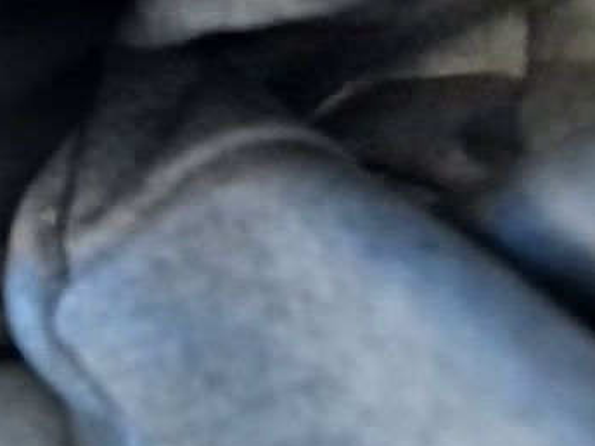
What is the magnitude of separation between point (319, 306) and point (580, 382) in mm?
23

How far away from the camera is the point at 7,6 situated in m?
0.056

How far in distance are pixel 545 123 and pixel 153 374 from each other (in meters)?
0.055

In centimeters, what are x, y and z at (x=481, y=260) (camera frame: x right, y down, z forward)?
(1.8, 0.4, 5.7)

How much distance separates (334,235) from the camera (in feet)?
0.189

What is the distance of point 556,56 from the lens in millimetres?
68

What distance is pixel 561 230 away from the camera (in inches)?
2.05

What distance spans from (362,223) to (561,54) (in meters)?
0.032

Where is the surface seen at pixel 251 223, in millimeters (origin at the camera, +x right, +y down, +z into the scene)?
(-5, 0, 60)

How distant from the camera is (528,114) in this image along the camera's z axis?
0.233ft

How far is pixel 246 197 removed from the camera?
0.061m

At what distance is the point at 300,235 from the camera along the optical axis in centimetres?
5.8

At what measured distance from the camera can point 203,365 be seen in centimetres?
6.0

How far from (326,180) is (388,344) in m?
0.018

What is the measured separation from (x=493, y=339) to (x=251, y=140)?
31mm

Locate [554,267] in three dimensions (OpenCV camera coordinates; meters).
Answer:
(0.023, 0.004, 0.053)

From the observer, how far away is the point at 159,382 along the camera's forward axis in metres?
0.061
